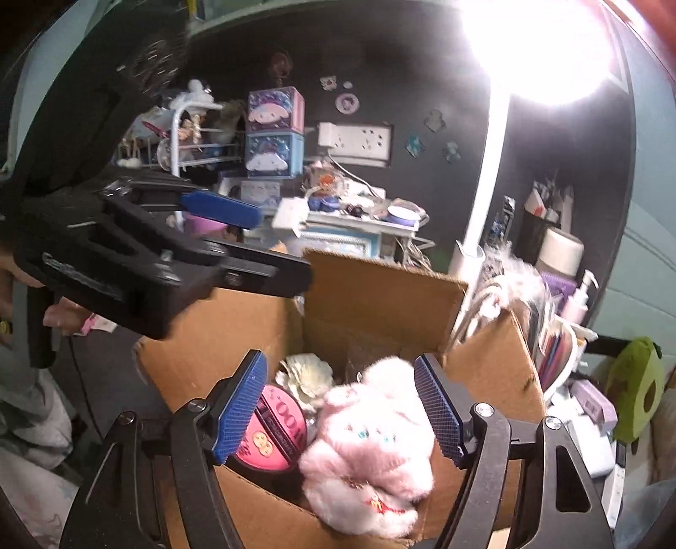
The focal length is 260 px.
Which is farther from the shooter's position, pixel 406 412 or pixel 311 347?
pixel 311 347

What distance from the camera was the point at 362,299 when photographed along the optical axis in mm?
207

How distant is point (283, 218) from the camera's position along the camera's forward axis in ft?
1.30

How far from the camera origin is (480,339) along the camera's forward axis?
0.544 ft

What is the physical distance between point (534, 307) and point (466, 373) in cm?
7.3

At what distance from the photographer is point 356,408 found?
0.474 feet

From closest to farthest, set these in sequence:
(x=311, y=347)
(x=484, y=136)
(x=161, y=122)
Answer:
(x=311, y=347) → (x=161, y=122) → (x=484, y=136)

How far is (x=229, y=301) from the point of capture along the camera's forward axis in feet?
0.51

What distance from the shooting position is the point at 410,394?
15.7 centimetres

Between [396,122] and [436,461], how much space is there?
570 mm

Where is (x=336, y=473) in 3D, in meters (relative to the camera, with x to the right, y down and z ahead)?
(-0.001, 0.103, 0.107)

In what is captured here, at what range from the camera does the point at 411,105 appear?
0.45 metres

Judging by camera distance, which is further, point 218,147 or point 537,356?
point 218,147

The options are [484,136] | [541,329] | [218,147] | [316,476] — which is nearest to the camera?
[316,476]

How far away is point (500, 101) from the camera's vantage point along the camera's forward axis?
26.5 cm

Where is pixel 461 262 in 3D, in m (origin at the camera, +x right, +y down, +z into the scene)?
(0.201, -0.021, 0.395)

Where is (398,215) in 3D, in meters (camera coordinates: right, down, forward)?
(0.094, -0.092, 0.391)

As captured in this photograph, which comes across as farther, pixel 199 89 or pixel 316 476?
pixel 199 89

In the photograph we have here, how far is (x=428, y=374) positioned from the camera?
3.84 inches

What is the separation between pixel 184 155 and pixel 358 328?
16.72 inches

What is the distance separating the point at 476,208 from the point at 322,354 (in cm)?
32.6

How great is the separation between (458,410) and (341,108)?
59.0cm

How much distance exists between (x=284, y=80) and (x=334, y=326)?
480mm
